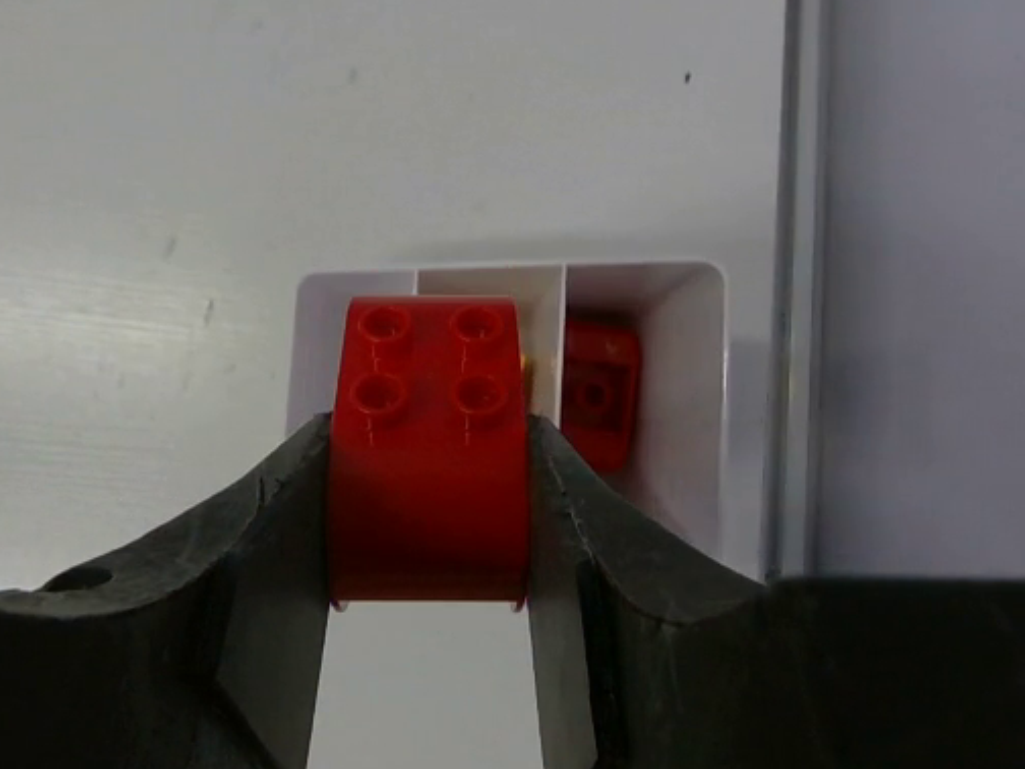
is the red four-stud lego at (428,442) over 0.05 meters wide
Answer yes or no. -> No.
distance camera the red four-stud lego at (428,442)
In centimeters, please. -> Roughly 12.9 centimeters.
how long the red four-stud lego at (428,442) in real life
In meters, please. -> Roughly 0.054 meters.
